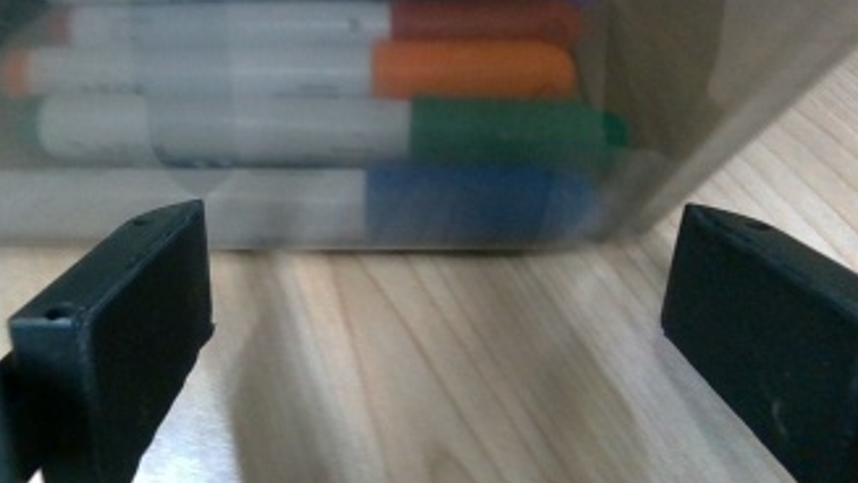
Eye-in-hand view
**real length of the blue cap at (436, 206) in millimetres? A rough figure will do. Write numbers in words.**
forty-eight millimetres

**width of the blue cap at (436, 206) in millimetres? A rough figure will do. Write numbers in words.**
seventeen millimetres

